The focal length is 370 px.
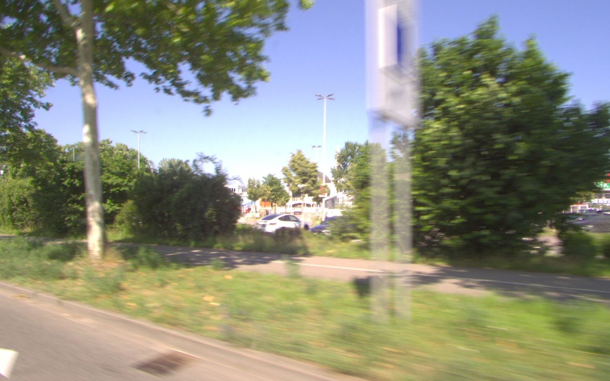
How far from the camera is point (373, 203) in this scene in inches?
504

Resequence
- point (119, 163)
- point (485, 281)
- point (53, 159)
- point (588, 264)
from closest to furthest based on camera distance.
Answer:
point (485, 281) → point (588, 264) → point (53, 159) → point (119, 163)

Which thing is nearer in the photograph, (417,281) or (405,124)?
(405,124)

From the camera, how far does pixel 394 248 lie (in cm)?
1219

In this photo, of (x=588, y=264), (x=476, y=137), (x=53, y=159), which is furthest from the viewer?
(x=53, y=159)

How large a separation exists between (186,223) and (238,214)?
8.46 ft

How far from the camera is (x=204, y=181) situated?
17.2 metres

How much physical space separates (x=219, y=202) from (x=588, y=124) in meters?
15.0

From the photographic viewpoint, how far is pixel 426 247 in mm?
11780

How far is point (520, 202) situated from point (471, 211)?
1.17 meters

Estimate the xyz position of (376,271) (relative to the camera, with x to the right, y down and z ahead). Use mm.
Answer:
(1752, 1929, 9094)

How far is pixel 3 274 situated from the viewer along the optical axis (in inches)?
302

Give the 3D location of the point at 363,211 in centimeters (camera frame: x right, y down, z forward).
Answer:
(200, 71, 1268)

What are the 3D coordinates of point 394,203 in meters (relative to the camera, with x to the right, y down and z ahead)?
(2.88, 0.39, 11.92)

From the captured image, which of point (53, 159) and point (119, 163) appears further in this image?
point (119, 163)

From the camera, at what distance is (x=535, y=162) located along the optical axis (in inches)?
369

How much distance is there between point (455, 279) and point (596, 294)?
241 cm

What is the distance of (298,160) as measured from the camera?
24.6 meters

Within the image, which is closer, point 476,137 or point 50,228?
point 476,137

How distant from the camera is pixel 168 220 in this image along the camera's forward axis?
2000cm

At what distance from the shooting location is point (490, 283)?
24.4 ft

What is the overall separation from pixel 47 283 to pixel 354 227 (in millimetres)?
8966

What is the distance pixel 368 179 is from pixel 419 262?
3.65 metres
